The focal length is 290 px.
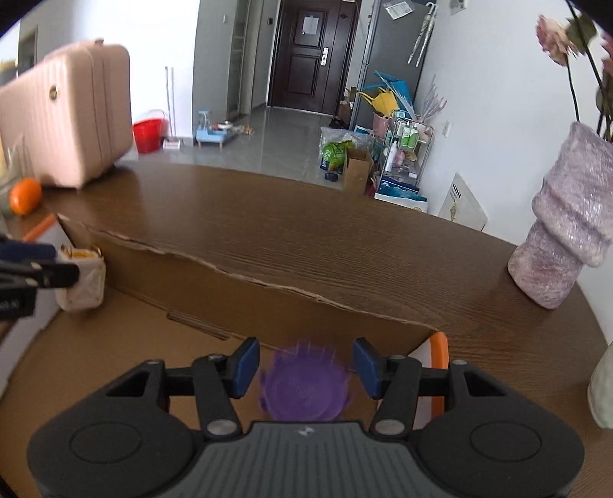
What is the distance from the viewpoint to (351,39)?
9.823 ft

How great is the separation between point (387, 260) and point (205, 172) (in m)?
0.296

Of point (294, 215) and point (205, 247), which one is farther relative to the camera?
point (294, 215)

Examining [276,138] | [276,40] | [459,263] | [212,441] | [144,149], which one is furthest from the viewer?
[276,40]

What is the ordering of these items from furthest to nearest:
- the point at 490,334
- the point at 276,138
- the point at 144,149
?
the point at 276,138 > the point at 144,149 > the point at 490,334

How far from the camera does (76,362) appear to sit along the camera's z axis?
0.522 ft

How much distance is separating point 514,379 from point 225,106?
345.1 centimetres

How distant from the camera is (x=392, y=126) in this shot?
1.600 m

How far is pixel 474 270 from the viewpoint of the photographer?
31.7 centimetres

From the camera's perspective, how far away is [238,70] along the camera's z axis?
2.693 metres

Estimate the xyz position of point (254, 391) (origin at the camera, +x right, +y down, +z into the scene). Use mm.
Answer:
(-35, 76, 177)

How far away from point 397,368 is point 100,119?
47.6 cm

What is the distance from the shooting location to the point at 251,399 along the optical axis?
17.3 centimetres

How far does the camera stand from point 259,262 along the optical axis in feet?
0.890

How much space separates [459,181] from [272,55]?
3876mm

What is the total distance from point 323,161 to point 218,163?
891mm

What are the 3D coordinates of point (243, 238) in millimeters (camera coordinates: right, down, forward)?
(-68, -41, 294)

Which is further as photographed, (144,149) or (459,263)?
(144,149)

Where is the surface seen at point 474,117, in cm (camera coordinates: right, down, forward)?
(75.3, -72.1, 97.4)

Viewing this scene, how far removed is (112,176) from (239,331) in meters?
0.378

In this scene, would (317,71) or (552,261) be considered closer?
(552,261)

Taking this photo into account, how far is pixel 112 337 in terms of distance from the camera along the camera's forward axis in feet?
0.599

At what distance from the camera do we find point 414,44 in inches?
69.45
